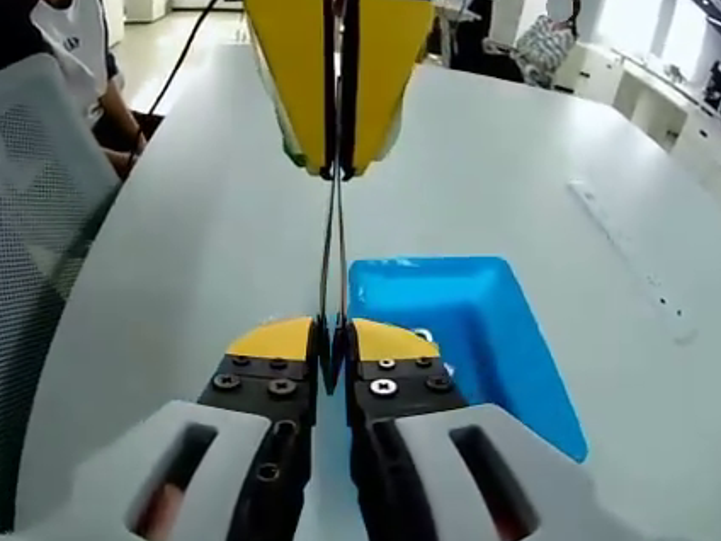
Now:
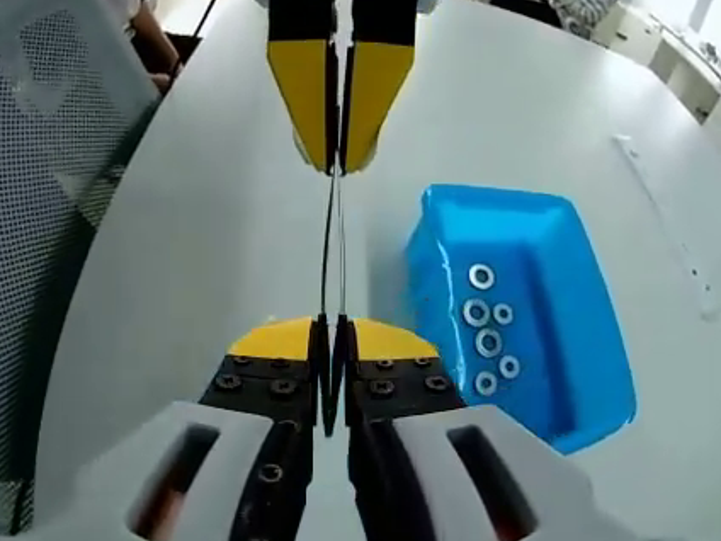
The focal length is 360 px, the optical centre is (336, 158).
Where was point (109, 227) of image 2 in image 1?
[79, 296]
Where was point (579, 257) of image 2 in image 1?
[518, 313]
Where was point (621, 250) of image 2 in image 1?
[577, 296]
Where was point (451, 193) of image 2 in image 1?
[378, 267]
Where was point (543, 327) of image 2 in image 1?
[489, 381]
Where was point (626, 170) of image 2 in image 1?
[582, 215]
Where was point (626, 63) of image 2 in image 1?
[588, 106]
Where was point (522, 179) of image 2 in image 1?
[467, 241]
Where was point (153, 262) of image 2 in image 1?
[114, 335]
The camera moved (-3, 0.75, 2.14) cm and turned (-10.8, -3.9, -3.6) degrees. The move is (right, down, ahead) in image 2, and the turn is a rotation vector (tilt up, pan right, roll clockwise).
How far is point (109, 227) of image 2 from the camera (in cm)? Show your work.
Same point in image 1: (79, 296)
Lens distortion: too large to triangulate
Depth by eye ≈ 20.8 cm
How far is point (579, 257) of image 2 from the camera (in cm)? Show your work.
Same point in image 1: (518, 313)
Lens distortion: too large to triangulate
Depth by eye ≈ 19.8 cm
